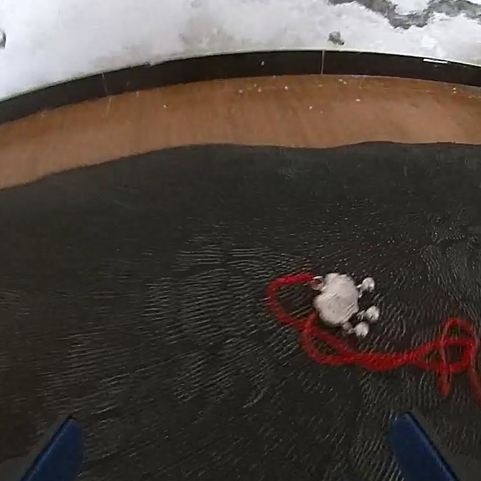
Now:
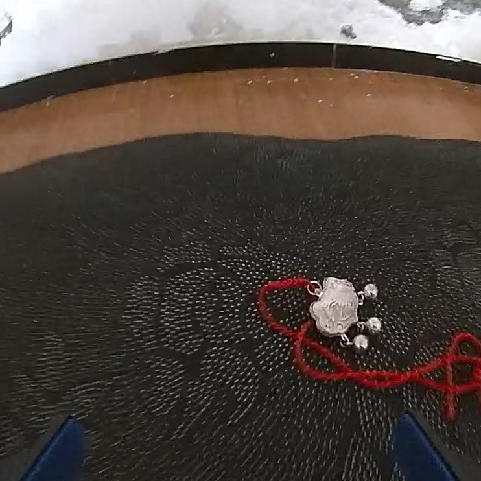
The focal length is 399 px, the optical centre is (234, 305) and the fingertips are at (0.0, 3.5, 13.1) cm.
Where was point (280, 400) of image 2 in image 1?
[291, 384]
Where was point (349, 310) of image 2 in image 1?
[350, 302]
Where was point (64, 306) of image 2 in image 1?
[86, 307]
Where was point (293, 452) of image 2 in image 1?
[305, 430]
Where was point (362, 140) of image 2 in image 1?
[355, 147]
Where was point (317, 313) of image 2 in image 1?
[321, 305]
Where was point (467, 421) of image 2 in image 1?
[460, 398]
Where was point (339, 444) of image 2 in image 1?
[346, 421]
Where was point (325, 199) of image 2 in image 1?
[324, 203]
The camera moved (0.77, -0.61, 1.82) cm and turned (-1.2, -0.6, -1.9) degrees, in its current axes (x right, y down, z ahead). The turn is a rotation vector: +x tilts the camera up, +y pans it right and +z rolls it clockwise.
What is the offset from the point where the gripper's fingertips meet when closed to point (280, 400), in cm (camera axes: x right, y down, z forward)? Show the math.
Same point in image 1: (291, 384)
Lens distortion: small
With the camera's turn undone = (291, 384) rotated by (1.2, 0.6, 1.9) degrees = (293, 377)
Parallax in y = 377 - 400 = -23 px
Pixels from centre = 377 - 305 = 72 px
Depth = (focal length * move down - pixels from centre * move ahead) / parallax = (399 * (-0.61) - 72 * 1.82) / (-23) = (-243.39 - 131.04) / (-23) = -374.43 / (-23) = 16.3 cm
Right of the camera = (x - centre x) * depth / focal length = (280 - 234) * 16.3 / 399 = 1.9 cm
Down from the camera = (y - centre y) * depth / focal length = (400 - 305) * 16.3 / 399 = 3.9 cm
From the fingertips = (right, down, depth) - fingertips = (1.9, 3.9, 16.3) - (0.0, 3.5, 13.1) = (1.9, 0.4, 3.2) cm
Between the fingers? no
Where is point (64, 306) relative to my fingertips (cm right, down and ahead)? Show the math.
Same point in image 1: (86, 307)
Lens distortion: too large to triangulate
Estimated depth ~ 19.0 cm
Right of the camera ~ -8.7 cm
Down from the camera ~ 0.1 cm
From the fingertips = (right, down, depth) - fingertips = (-8.7, 0.1, 19.0) - (0.0, 3.5, 13.1) = (-8.7, -3.4, 5.9) cm
Between the fingers? no
